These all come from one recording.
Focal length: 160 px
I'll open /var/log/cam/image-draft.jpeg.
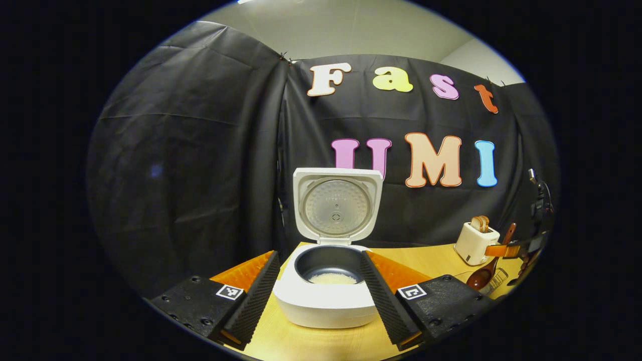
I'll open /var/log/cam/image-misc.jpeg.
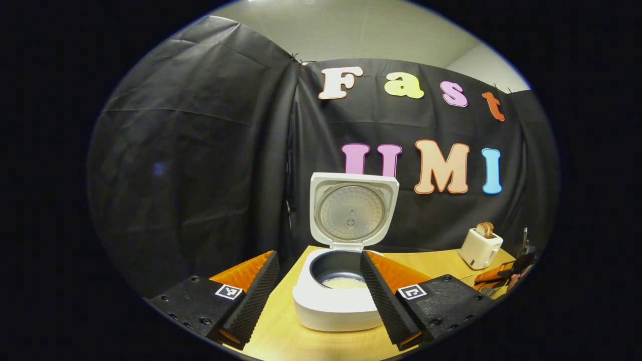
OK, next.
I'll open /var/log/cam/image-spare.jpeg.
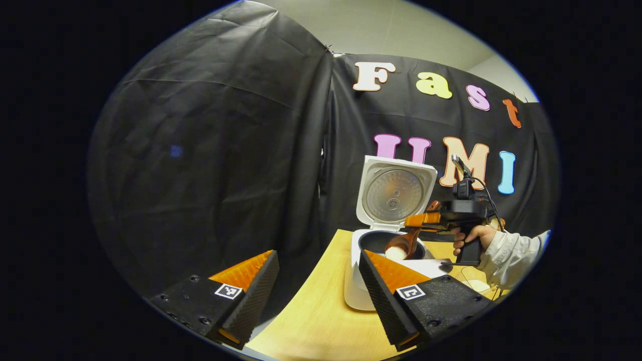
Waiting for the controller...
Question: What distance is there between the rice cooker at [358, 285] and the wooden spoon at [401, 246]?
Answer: 0.141 m.

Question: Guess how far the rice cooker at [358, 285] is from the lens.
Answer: 0.255 m.

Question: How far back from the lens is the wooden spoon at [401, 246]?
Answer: 0.309 m.

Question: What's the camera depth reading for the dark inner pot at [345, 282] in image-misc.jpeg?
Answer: 0.402 m.

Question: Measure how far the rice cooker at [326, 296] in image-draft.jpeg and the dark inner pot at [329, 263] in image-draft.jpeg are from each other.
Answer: 0.239 m.

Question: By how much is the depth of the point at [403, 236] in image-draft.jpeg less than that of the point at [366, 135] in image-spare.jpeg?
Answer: 0.119 m.

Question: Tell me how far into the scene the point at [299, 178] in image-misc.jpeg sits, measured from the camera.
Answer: 0.853 m.

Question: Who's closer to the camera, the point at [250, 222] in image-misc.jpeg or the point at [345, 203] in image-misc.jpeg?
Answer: The point at [345, 203] in image-misc.jpeg.

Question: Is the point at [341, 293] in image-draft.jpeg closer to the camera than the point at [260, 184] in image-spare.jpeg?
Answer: Yes.

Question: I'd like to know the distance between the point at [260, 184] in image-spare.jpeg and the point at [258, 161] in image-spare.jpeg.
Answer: 0.091 m.

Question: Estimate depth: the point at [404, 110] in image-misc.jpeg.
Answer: 0.736 m.

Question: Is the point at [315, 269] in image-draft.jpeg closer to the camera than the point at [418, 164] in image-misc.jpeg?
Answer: Yes.

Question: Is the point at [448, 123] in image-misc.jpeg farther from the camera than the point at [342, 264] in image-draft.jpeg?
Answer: Yes.

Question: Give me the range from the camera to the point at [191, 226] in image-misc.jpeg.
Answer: 0.368 m.

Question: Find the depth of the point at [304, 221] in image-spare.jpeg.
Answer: 0.803 m.

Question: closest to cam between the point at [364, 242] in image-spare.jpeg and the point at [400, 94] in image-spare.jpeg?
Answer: The point at [364, 242] in image-spare.jpeg.

